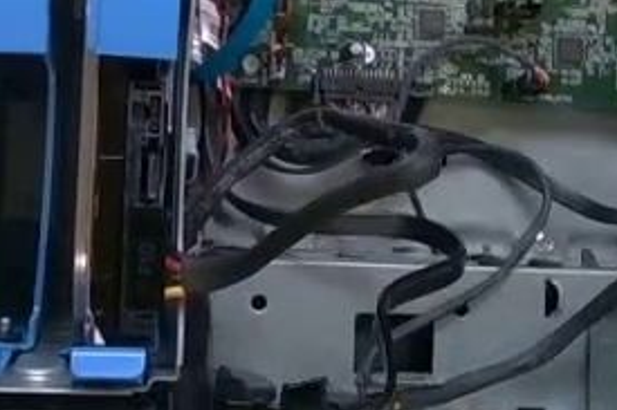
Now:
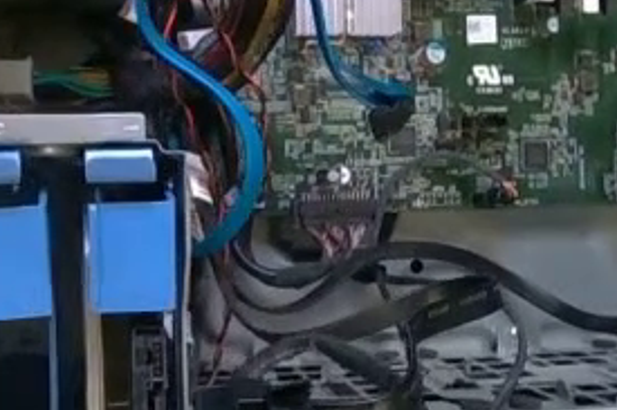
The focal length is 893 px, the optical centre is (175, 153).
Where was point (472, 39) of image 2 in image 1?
out of view
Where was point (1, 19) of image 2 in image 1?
out of view
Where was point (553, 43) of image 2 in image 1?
out of view
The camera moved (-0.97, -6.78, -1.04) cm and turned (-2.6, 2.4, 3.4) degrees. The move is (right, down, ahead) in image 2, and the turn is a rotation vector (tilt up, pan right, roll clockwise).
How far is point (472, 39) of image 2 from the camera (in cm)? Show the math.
In image 1: out of view, so can't triangulate
Estimated depth ≈ 36.7 cm
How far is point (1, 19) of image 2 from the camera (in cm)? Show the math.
In image 1: out of view, so can't triangulate
Estimated depth ≈ 33.8 cm
